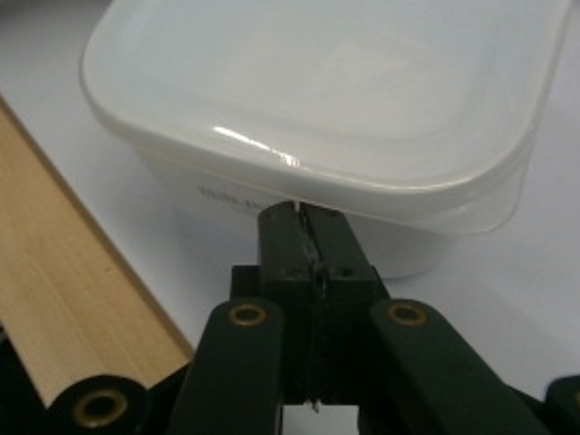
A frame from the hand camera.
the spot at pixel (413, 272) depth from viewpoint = 0.146 m
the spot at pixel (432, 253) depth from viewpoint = 0.149 m
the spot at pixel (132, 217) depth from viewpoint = 0.171 m
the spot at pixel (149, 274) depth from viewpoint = 0.160 m
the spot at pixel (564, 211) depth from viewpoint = 0.155 m
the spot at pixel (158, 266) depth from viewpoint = 0.161 m
